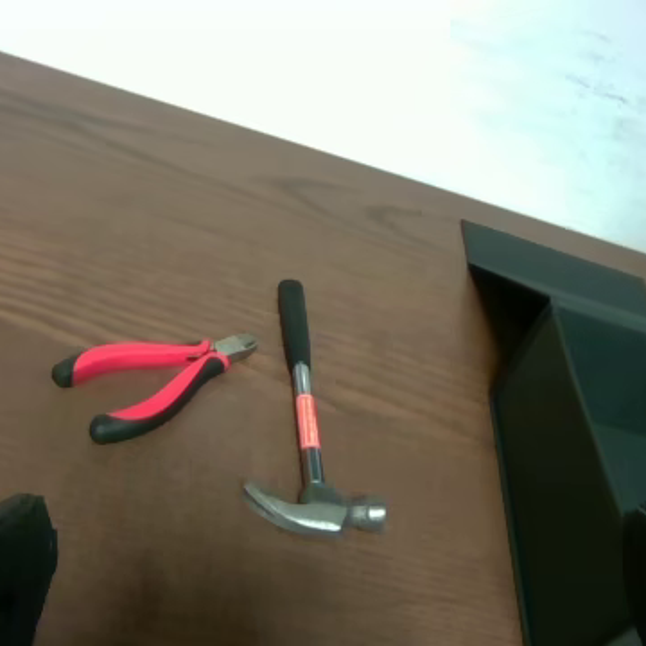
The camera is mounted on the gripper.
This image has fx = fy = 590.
How much do the fingers need to go left or right to get in line with the pliers, in millimeters? Roughly is fine. Digits only. Positive means right. -70
distance gripper fingertips→the hammer, in millimeters? Roughly is fine. Digits only. 179
Along the approach axis only, how far from the fingertips to the pliers, in millimeters? Roughly is fine. Digits only. 207
